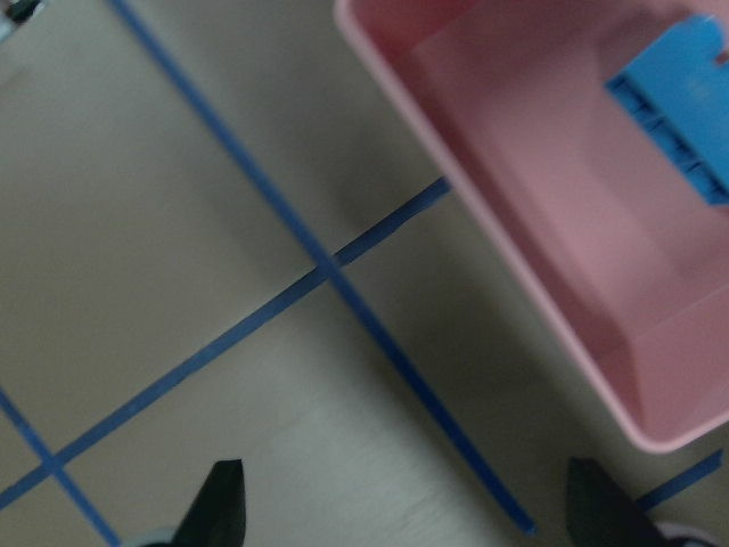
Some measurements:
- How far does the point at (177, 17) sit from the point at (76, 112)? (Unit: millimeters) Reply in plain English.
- Measured point to point, the point at (76, 112) and the point at (177, 17) are 88 mm apart.
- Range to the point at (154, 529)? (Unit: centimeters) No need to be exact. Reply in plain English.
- Measured from the camera, the point at (154, 529) is 36 cm away.
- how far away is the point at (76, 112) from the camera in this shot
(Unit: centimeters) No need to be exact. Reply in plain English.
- The point at (76, 112) sits 34 cm from the camera.
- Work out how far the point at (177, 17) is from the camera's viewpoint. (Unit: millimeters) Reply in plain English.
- The point at (177, 17) lies at roughly 325 mm from the camera.
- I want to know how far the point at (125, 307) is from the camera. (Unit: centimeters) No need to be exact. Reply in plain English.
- The camera sees the point at (125, 307) at a depth of 35 cm.
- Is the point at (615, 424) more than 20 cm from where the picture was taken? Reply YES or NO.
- YES
